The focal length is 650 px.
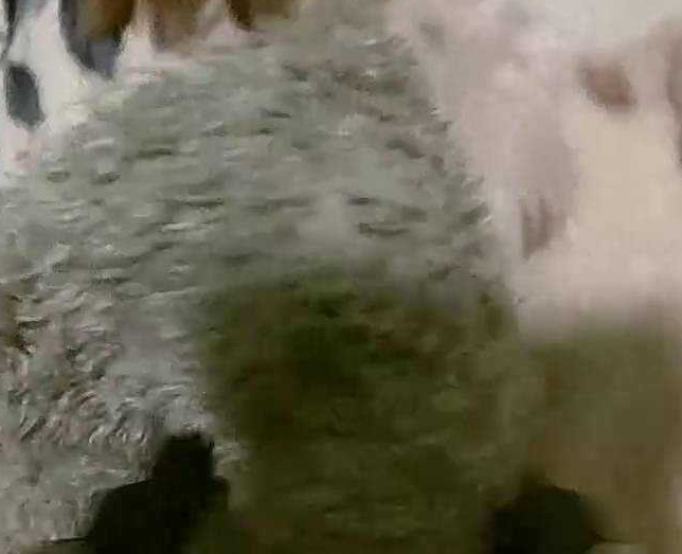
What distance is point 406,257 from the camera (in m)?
0.119

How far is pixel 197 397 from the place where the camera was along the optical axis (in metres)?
0.131

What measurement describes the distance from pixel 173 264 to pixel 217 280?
11 millimetres

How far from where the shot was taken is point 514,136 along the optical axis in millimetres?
115

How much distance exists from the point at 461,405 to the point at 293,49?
0.258 ft

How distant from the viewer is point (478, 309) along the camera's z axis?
118 mm

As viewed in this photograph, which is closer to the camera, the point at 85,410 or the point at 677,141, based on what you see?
the point at 677,141

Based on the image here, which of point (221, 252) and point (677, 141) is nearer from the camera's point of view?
point (677, 141)

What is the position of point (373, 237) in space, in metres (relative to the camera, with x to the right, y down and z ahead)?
(0.006, -0.007, 0.120)

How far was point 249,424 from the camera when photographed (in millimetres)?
128

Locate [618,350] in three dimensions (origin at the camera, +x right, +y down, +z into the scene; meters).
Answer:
(0.053, 0.014, 0.116)

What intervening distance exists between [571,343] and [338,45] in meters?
0.075

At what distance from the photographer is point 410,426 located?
4.74 inches

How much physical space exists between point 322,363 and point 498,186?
47 mm

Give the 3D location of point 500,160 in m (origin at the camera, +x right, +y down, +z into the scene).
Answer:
(0.030, -0.022, 0.117)

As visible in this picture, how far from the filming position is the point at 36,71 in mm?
170

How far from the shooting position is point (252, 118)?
0.416ft

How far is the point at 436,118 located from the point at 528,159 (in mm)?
19

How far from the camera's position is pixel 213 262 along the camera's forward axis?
12.9cm

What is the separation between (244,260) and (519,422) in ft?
0.205
